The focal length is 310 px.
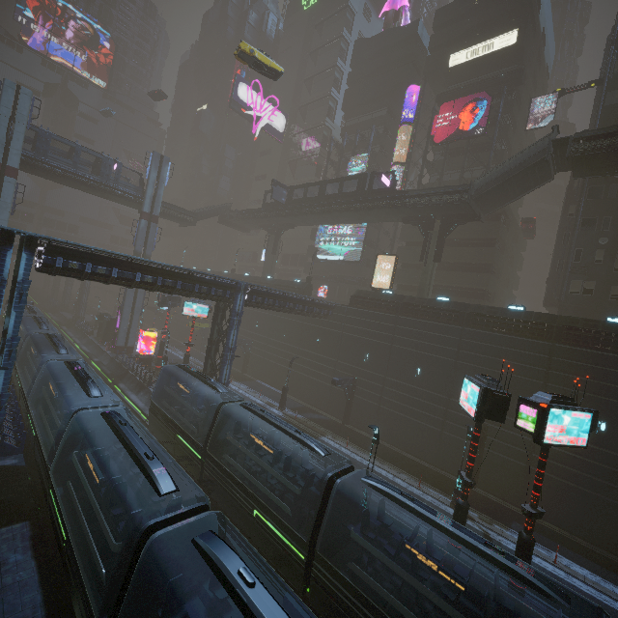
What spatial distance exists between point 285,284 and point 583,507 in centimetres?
3438

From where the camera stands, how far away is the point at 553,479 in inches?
821

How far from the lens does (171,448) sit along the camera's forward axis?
67.1 feet

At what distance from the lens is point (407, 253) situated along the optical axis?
41531 millimetres

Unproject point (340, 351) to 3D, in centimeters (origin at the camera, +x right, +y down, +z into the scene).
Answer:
(345, 472, 3397)

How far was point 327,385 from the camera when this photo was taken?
112 ft

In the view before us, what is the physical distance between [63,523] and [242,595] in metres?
9.24

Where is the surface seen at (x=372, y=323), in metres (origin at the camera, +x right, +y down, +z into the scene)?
(6.45, 1.53, 31.53)

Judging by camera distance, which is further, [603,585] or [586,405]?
[586,405]

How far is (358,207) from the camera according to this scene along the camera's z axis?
35.7 meters

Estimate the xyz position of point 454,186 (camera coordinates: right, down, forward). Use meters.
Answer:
(13.37, -11.24, 28.42)

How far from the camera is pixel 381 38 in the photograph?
48.9m

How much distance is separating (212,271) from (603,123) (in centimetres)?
5325

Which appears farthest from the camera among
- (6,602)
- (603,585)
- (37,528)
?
(603,585)

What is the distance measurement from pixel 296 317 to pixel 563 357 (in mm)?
25939

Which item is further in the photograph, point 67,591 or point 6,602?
point 67,591

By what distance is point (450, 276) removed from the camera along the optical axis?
37.4 metres

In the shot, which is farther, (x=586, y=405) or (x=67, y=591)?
(x=586, y=405)

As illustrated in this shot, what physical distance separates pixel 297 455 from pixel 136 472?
24.0 feet

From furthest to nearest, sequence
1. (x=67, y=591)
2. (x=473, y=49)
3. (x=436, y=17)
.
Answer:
(x=436, y=17) > (x=473, y=49) > (x=67, y=591)

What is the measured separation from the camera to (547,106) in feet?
242

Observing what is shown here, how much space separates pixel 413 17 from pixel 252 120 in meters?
55.2

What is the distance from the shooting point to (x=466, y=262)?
37.6 metres
